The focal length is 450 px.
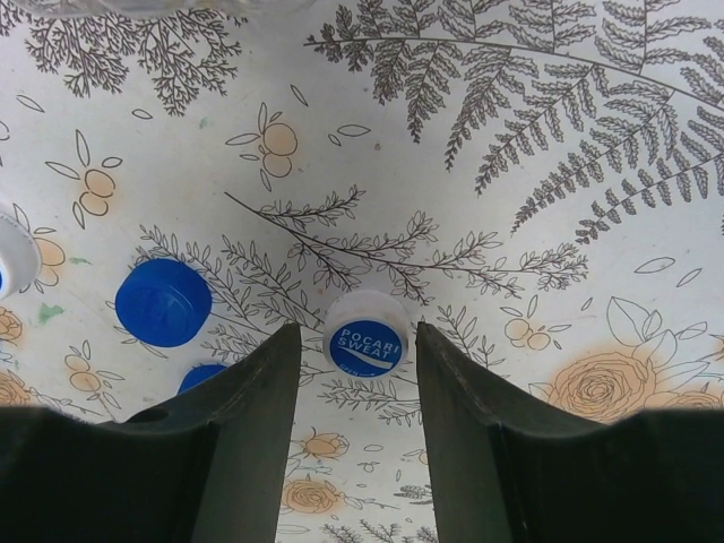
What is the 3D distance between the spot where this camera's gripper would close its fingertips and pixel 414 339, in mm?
28

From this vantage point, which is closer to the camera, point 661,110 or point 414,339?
point 661,110

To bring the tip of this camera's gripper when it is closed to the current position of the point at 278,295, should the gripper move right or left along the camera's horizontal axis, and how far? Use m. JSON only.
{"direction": "left", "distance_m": 0.028}

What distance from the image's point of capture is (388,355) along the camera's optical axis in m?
0.151

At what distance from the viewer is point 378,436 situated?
194 millimetres

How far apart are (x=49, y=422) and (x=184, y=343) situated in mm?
129

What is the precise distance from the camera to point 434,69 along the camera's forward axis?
4.75 inches

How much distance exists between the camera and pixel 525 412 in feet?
0.253

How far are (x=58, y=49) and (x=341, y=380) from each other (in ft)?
0.463

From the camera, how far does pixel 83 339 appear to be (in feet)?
0.568

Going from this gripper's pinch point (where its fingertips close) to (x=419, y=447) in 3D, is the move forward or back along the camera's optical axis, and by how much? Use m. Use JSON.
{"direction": "forward", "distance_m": 0.047}

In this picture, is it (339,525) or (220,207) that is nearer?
(220,207)

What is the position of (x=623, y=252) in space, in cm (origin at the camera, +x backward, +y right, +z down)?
(-14.6, 8.6, -0.8)

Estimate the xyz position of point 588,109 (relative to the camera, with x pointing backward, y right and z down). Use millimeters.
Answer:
(-124, 64, -47)

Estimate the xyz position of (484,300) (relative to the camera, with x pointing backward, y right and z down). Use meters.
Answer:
(-0.157, 0.043, 0.008)

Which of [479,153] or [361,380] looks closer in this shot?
[479,153]

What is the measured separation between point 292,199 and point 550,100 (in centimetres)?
8.1

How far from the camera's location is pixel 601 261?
5.81 inches

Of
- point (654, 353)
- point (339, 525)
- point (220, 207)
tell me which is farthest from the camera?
point (339, 525)

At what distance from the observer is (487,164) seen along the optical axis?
0.133m

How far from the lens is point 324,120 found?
12.9 cm

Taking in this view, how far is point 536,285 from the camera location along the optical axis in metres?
0.153

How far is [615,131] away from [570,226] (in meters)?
0.030

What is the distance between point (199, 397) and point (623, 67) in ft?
0.438

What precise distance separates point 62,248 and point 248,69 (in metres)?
0.092

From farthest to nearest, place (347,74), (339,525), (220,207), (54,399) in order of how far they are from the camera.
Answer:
(339,525), (54,399), (220,207), (347,74)

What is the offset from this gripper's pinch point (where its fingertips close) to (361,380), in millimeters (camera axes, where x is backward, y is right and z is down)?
(-29, 1, 23)
